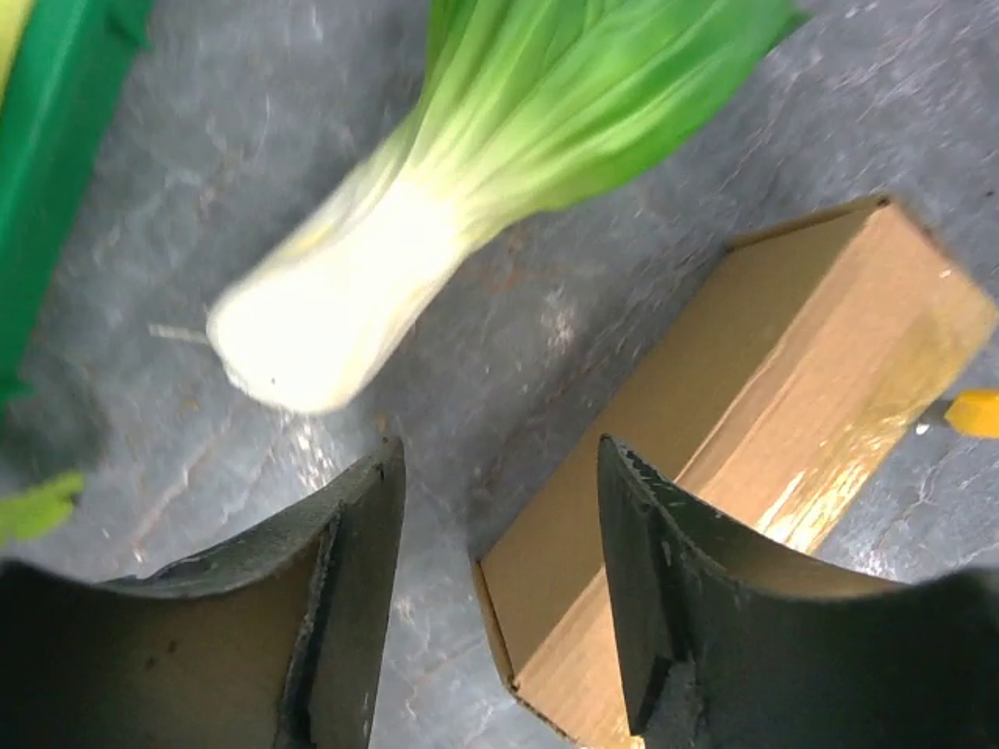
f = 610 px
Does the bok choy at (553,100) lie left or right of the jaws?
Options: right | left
right
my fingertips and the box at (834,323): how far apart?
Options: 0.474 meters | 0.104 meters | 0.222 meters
0.104 meters
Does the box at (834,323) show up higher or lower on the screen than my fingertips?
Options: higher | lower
higher
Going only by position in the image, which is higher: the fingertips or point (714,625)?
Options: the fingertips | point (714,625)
the fingertips
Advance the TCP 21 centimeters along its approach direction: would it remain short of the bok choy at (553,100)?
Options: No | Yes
No
